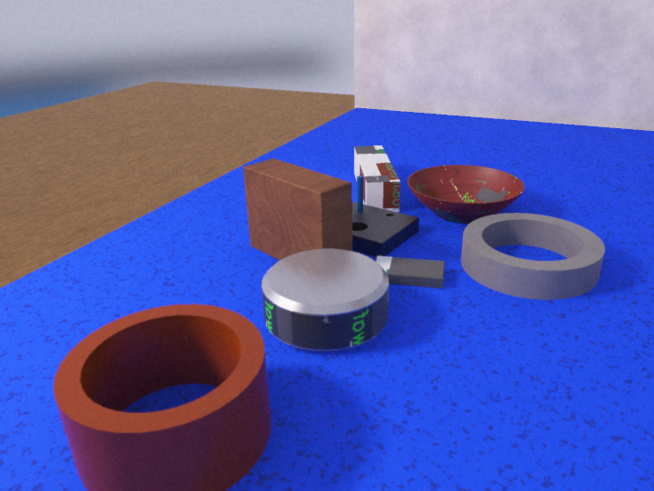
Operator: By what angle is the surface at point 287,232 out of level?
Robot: 90°
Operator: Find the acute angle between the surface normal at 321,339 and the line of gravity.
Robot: 90°
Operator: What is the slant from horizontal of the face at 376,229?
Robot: 0°
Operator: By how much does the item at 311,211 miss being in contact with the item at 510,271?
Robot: 8.9 cm
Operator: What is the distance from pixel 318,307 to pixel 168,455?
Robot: 12.8 cm
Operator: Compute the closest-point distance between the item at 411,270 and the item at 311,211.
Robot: 1.9 cm
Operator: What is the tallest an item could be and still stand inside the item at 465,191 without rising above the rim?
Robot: 3.0 cm
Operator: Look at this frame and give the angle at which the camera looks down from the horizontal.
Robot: 26°
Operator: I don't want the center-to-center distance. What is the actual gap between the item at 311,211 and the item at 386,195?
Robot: 9.2 cm
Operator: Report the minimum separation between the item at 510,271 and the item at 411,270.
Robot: 1.6 cm
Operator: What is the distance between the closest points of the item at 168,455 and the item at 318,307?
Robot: 3.8 cm
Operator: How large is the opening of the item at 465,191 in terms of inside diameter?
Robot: 10.6 cm
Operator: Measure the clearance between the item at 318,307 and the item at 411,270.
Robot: 1.7 cm
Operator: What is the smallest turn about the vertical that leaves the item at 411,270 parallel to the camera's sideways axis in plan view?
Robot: 13°
